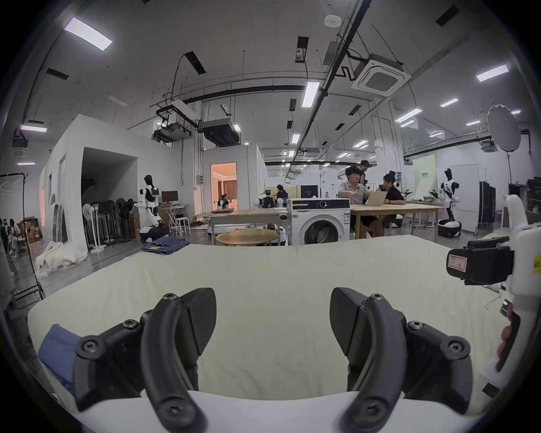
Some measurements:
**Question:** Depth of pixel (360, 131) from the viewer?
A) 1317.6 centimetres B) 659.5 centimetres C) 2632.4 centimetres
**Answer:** B

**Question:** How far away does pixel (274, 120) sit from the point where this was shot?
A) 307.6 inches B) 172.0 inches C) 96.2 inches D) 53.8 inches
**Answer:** A

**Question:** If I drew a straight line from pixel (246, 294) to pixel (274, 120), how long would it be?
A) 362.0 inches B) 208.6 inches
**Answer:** A

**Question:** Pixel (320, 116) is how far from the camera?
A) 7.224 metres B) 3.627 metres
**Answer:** A

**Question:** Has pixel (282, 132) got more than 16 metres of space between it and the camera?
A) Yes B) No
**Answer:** B

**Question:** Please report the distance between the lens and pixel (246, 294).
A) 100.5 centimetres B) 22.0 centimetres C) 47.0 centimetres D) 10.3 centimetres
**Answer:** C

